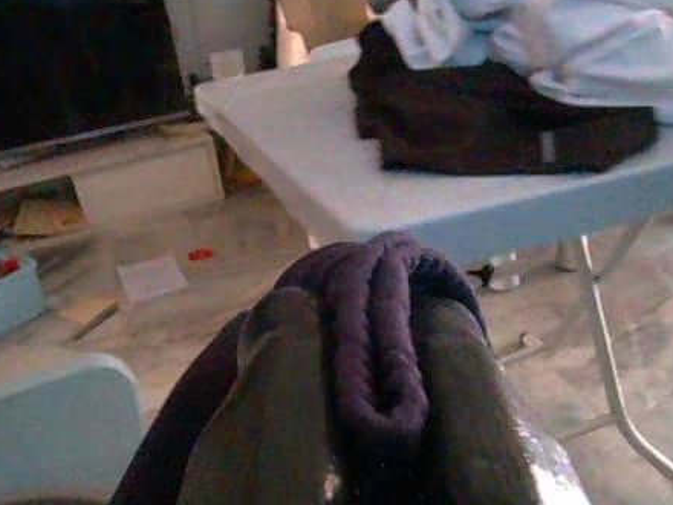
Q: Now find how far the garment at (378, 331) is from the surface at (585, 87).
A: Straight line: 21.7 in.
Q: From where this photo was taken, how far away is the garment at (378, 331)?
A: I'd estimate 2.8 in.
Q: Tell me the distance from the viewpoint to the surface at (667, 456).
A: That's 44.1 in.
Q: Camera-to-surface at (306, 354) range?
A: Close to 2.7 in.
Q: Using depth, how far is the surface at (395, 167) from the surface at (306, 354)?
A: It comes to 18.0 in.
Q: What is the depth value of the surface at (585, 87)?
A: It's 21.9 in away.
Q: Need the farther of the surface at (583, 103) and the surface at (650, 493) from the camera.
A: The farther one is the surface at (650, 493).
